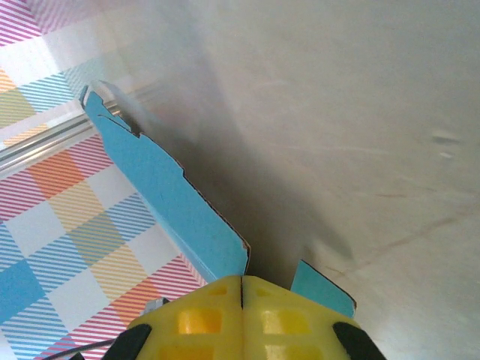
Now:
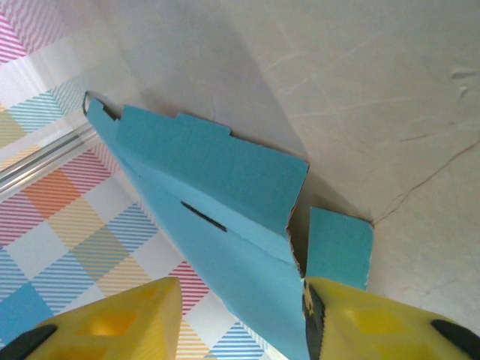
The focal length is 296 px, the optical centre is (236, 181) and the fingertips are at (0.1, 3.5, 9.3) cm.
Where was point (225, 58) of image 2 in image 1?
[208, 74]
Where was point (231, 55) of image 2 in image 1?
[213, 71]
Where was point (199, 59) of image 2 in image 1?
[185, 69]
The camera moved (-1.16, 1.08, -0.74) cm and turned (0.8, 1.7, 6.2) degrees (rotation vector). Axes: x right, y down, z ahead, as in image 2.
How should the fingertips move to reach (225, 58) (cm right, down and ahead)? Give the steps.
In image 1: (208, 74)
Lens distortion: small
Without the rotation = (208, 74) rotated by (-0.8, -1.7, -6.2) degrees = (188, 82)
Disparity in x = 188 − 225 = -37 px
Pixels from centre = 188 − 236 = -48 px
Depth = (focal length × move right − pixels from centre × move ahead) / disparity = (296 × (-1.16) − (-48) × (-0.74)) / (-37) = (-343.36 − 35.52) / (-37) = -378.88 / (-37) = 10.2 cm
Right of the camera = (x − centre x) × depth / focal length = (225 − 236) × 10.2 / 296 = -0.4 cm
Down from the camera = (y − centre y) × depth / focal length = (58 − 181) × 10.2 / 296 = -4.2 cm
From the fingertips = (right, down, depth) − fingertips = (-0.4, -4.2, 10.2) − (0.1, 3.5, 9.3) = (-0.5, -7.7, 0.9) cm
Between the fingers? no
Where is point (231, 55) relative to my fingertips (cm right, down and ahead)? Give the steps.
In image 1: (213, 71)
Lens distortion: small
Without the rotation = (213, 71) rotated by (-0.8, -1.7, -6.2) degrees = (193, 79)
Disparity in x = 193 − 231 = -38 px
Pixels from centre = 193 − 236 = -43 px
Depth = (focal length × move right − pixels from centre × move ahead) / disparity = (296 × (-1.16) − (-43) × (-0.74)) / (-38) = (-343.36 − 31.82) / (-38) = -375.18 / (-38) = 9.9 cm
Right of the camera = (x − centre x) × depth / focal length = (231 − 236) × 9.9 / 296 = -0.2 cm
Down from the camera = (y − centre y) × depth / focal length = (55 − 181) × 9.9 / 296 = -4.2 cm
From the fingertips = (right, down, depth) − fingertips = (-0.2, -4.2, 9.9) − (0.1, 3.5, 9.3) = (-0.3, -7.7, 0.6) cm
Between the fingers? no
